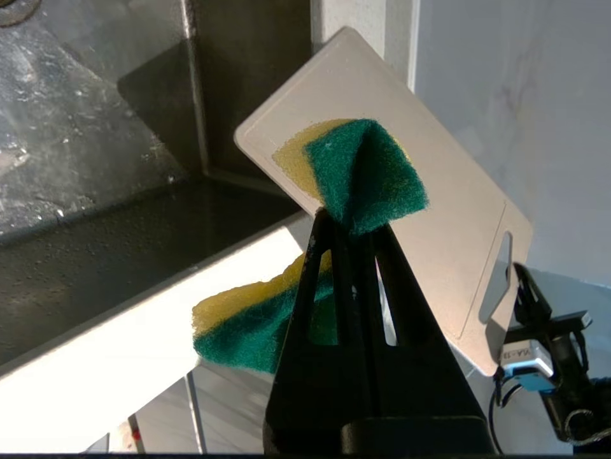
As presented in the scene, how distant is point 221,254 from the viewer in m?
0.43

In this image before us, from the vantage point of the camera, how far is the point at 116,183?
1.753ft

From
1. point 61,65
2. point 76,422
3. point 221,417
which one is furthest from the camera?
point 221,417

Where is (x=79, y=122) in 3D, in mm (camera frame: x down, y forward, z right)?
(-124, 490, -263)

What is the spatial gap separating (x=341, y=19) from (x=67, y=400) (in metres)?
0.48

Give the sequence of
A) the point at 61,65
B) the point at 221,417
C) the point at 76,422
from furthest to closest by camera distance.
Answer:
the point at 221,417
the point at 61,65
the point at 76,422

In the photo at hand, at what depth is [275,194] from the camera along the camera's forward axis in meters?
0.57

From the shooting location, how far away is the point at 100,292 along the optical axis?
0.37m

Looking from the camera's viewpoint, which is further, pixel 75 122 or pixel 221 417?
pixel 221 417

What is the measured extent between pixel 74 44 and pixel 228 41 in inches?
7.24

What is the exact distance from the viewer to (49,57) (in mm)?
456

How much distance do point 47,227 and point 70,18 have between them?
0.766 ft

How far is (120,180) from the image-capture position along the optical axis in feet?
1.77

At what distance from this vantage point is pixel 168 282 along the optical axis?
38.1cm

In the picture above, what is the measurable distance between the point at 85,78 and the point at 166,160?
0.459ft

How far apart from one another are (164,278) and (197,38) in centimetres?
36.7

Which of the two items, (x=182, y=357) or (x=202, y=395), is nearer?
(x=182, y=357)

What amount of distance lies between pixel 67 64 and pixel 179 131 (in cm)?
15.8

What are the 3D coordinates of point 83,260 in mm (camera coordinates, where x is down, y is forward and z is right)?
(31, 418, -222)

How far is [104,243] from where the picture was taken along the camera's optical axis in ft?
1.48

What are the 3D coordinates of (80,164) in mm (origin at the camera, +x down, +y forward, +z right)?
(-76, 497, -266)

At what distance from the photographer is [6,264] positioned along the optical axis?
1.336ft

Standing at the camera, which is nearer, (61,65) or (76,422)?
(76,422)
